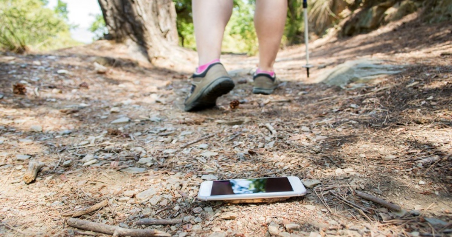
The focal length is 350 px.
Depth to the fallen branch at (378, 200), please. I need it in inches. 16.6
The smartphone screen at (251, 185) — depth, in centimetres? 47.0
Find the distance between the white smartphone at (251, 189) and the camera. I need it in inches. 18.1
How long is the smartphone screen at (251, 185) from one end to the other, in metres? 0.105
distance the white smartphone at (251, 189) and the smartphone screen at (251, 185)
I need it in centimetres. 1.0
